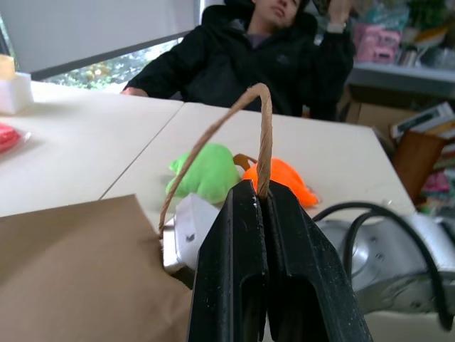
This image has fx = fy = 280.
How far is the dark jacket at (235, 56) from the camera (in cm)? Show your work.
Physical span ≈ 58.8 cm
Edge pixels: (173, 48), (350, 71)
Span in pixels = √((350 − 173)² + (71 − 48)²) = 178 px
Distance from the camera = focal length × physical span / span in pixels = 280 × 58.8 / 178 = 92.5 cm
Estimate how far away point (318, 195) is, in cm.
37.7
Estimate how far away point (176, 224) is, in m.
0.18
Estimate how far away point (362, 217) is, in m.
0.21
